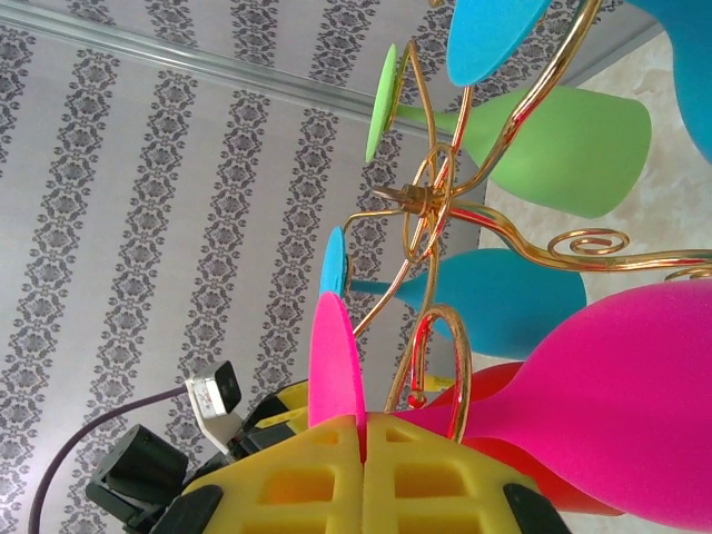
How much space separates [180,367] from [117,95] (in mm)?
501

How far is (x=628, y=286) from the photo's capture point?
18.85 inches

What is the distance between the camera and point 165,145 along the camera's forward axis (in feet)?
2.592

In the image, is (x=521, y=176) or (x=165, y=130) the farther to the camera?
(x=165, y=130)

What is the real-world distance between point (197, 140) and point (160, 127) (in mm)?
67

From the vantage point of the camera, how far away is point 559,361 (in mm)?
128

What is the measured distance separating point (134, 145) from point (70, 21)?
0.224m

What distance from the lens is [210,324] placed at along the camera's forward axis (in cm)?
79.9

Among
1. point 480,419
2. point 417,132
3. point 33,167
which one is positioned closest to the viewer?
point 480,419

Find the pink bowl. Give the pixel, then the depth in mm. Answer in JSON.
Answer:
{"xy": [629, 406], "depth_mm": 115}

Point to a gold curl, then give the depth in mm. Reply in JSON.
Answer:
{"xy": [442, 348], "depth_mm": 895}

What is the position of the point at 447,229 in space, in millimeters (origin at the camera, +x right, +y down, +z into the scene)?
(189, -87, 907)

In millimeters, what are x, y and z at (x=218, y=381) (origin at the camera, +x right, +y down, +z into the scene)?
(-122, 97, 386)

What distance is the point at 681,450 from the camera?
0.366 ft

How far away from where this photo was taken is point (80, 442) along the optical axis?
0.748 metres

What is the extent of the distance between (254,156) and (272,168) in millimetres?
40

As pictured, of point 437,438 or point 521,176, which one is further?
point 521,176

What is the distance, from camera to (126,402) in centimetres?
76.3

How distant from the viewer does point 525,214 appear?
0.700 metres
